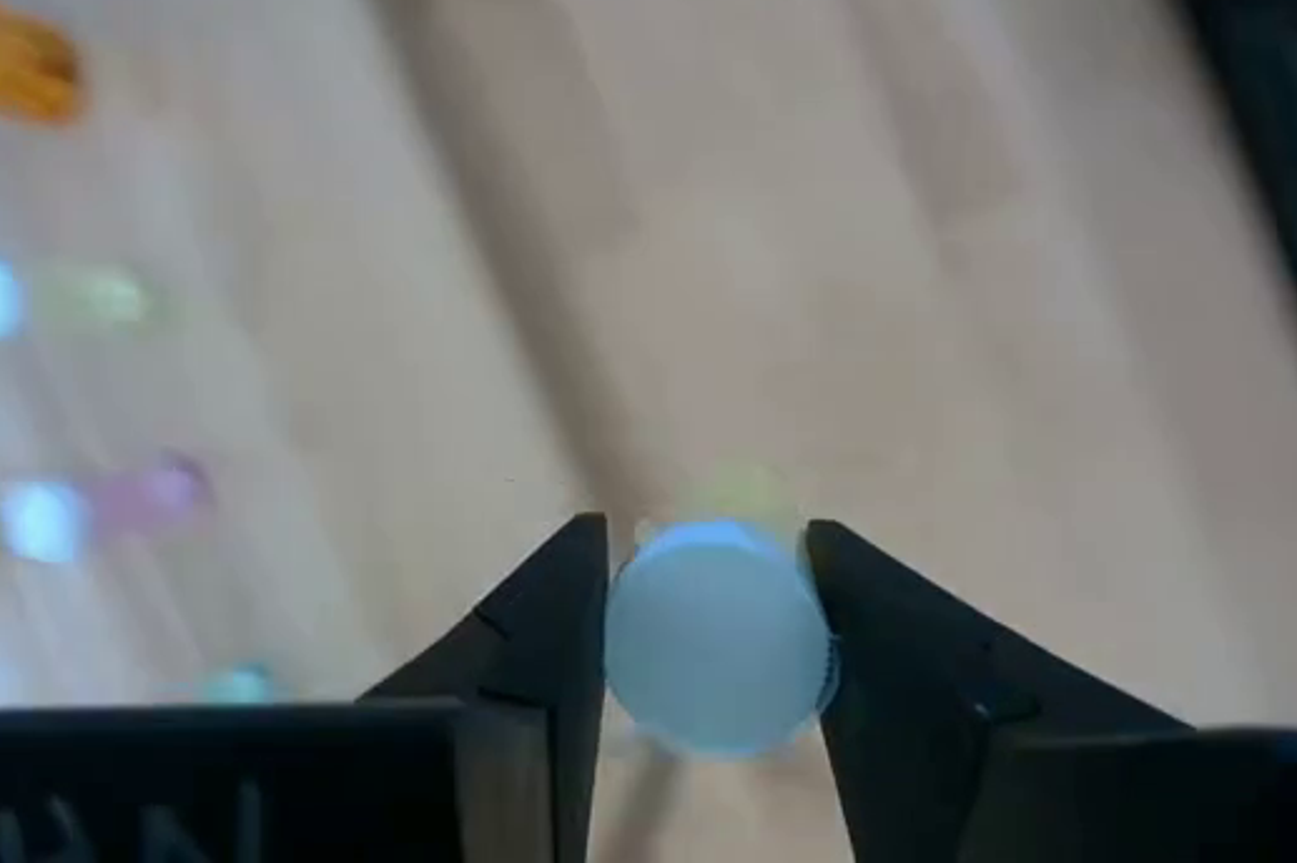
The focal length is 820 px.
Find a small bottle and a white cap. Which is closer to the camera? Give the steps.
Small bottle: at (63, 515), depth ≈ 26.8 cm
White cap: at (721, 663), depth ≈ 9.2 cm
Compare the depths: 9.2 < 26.8
Answer: white cap
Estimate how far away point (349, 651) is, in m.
0.319
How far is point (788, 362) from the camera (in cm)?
30.7
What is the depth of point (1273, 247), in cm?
26.9
